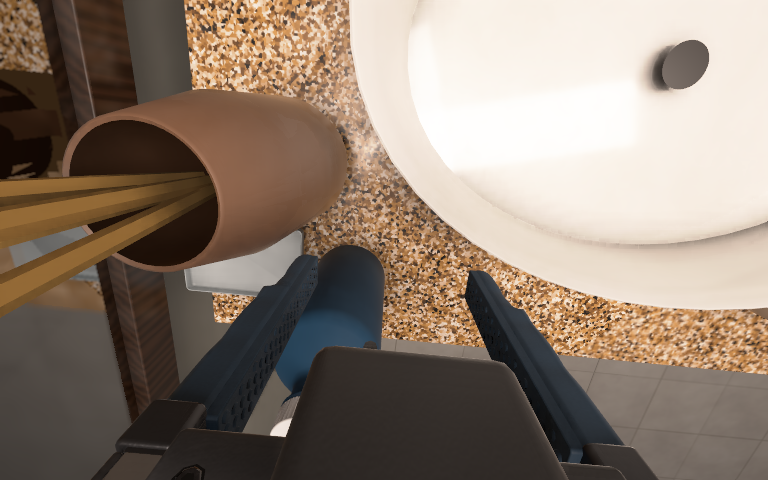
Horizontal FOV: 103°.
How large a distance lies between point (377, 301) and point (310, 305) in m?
0.070

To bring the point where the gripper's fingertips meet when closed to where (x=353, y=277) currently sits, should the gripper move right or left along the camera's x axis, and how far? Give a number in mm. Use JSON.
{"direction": "left", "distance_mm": 33}

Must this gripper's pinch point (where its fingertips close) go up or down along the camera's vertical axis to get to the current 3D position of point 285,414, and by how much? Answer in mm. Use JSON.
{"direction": "down", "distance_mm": 77}

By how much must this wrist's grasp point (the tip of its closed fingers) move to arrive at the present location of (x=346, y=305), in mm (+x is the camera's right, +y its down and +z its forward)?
(-34, 31, 71)

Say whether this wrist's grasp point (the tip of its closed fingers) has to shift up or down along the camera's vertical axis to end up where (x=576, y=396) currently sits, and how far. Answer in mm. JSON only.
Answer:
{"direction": "down", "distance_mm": 23}

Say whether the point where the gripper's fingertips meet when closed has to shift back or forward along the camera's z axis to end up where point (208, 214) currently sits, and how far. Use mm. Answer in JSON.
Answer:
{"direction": "forward", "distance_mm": 73}

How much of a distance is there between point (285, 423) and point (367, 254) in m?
0.204

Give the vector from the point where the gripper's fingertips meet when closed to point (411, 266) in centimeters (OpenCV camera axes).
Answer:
(2.9, 1.2, 20.8)

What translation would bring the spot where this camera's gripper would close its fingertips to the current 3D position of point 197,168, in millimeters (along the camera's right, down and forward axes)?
(-154, -77, 80)

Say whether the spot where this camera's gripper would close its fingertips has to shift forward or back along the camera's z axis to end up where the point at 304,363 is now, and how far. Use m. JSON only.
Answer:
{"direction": "forward", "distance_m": 0.040}

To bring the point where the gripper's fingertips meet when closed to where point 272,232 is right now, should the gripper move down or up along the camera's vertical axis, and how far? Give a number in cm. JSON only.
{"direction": "up", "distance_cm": 2.4}

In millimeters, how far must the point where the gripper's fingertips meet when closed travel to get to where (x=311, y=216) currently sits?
104

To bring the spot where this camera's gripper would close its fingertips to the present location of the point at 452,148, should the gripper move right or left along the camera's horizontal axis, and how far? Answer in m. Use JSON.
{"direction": "right", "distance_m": 0.068}

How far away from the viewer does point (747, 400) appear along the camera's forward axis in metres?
1.501

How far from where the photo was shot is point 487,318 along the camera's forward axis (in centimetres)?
12.9

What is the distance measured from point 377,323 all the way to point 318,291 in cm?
5.6

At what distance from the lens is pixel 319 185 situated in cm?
22.1

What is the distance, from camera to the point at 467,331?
0.402 m

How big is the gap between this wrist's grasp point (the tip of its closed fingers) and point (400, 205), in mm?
194

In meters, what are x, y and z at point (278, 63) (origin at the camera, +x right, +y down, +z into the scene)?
(-0.106, -0.177, 0.309)
